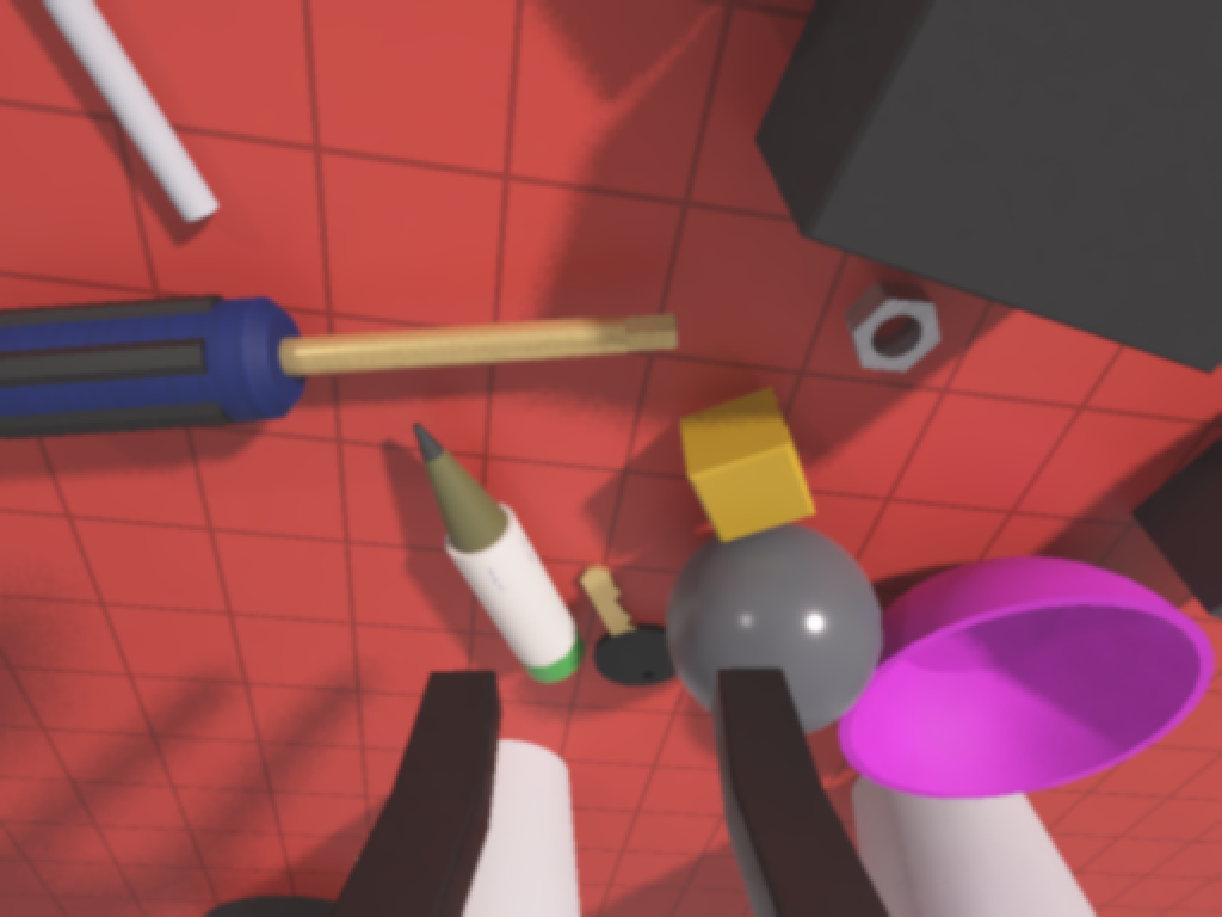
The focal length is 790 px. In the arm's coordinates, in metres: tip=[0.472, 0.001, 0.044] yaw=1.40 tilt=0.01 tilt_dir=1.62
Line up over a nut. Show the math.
Nut: at (900, 340)
Going straight down, the gripper lands at: (599, 374)
Error right in the picture: about 0.063 m
Error up in the picture: about 0.010 m
Picture right, in the arm's axes = (cos(yaw), sin(yaw)) = (cos(1.40), sin(1.40)) = (0.170, 0.985)
Picture up, in the arm's axes = (-sin(yaw), cos(yaw)) = (-0.985, 0.170)
Move = error right * picture right + error up * picture up = 0.063 * (0.170, 0.985) + 0.010 * (-0.985, 0.170) = (0.001, 0.064) m
Goal = tip + move = (0.472, 0.001) + (0.001, 0.064) = (0.473, 0.065) m
Distance to move = sqrt(0.001^2 + 0.064^2) = 0.064 m
Lined up to begin with (within 0.02 m)? 0.064 >= 0.02, so no
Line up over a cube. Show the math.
Cube: at (745, 466)
Going straight down, the gripper lands at: (599, 374)
Error right in the picture: about 0.030 m
Error up in the picture: about -0.009 m
Picture right, in the arm's axes = (cos(yaw), sin(yaw)) = (cos(1.40), sin(1.40)) = (0.170, 0.985)
Picture up, in the arm's axes = (-sin(yaw), cos(yaw)) = (-0.985, 0.170)
Move = error right * picture right + error up * picture up = 0.030 * (0.170, 0.985) + (-0.009) * (-0.985, 0.170) = (0.014, 0.028) m
Goal = tip + move = (0.472, 0.001) + (0.014, 0.028) = (0.486, 0.029) m
Distance to move = sqrt(0.014^2 + 0.028^2) = 0.031 m
Lined up to begin with (within 0.02 m)? 0.031 >= 0.02, so no
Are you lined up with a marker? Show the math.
Marker: at (502, 567)
Going straight down, the gripper lands at: (599, 374)
Error right in the picture: about -0.024 m
Error up in the picture: about -0.044 m
Picture right, in the arm's axes = (cos(yaw), sin(yaw)) = (cos(1.40), sin(1.40)) = (0.170, 0.985)
Picture up, in the arm's axes = (-sin(yaw), cos(yaw)) = (-0.985, 0.170)
Move = error right * picture right + error up * picture up = -0.024 * (0.170, 0.985) + (-0.044) * (-0.985, 0.170) = (0.039, -0.031) m
Goal = tip + move = (0.472, 0.001) + (0.039, -0.031) = (0.511, -0.030) m
Distance to move = sqrt(0.039^2 + (-0.031)^2) = 0.050 m
Lined up (within 0.02 m)? 0.050 >= 0.02, so no
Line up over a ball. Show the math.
Ball: at (776, 619)
Going straight down, the gripper lands at: (599, 374)
Error right in the picture: about 0.037 m
Error up in the picture: about -0.036 m
Picture right, in the arm's axes = (cos(yaw), sin(yaw)) = (cos(1.40), sin(1.40)) = (0.170, 0.985)
Picture up, in the arm's axes = (-sin(yaw), cos(yaw)) = (-0.985, 0.170)
Move = error right * picture right + error up * picture up = 0.037 * (0.170, 0.985) + (-0.036) * (-0.985, 0.170) = (0.042, 0.030) m
Goal = tip + move = (0.472, 0.001) + (0.042, 0.030) = (0.514, 0.031) m
Distance to move = sqrt(0.042^2 + 0.030^2) = 0.052 m
Lined up to begin with (within 0.02 m)? 0.052 >= 0.02, so no
